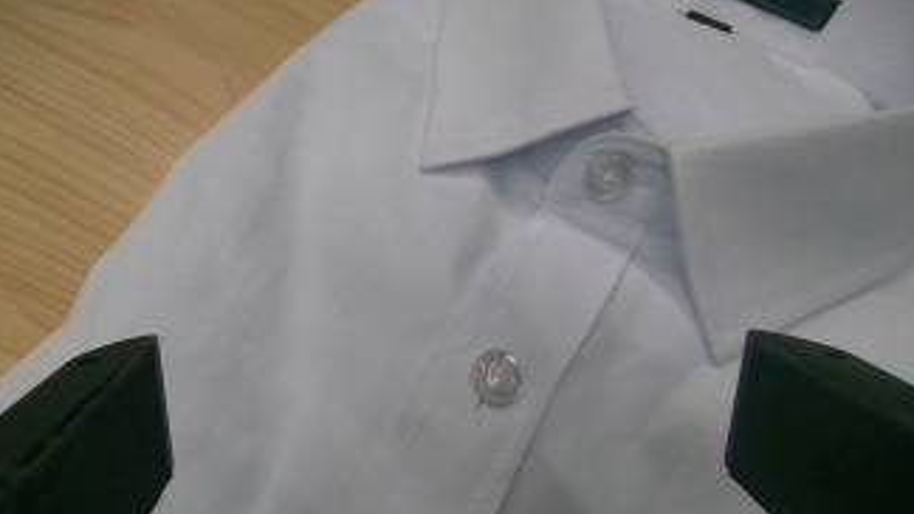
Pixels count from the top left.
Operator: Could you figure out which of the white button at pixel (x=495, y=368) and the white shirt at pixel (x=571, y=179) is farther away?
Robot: The white shirt is further away.
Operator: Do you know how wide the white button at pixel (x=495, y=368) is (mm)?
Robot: 10 millimeters, roughly.
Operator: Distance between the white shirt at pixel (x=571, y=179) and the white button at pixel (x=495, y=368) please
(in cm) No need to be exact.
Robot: About 5 centimeters apart.
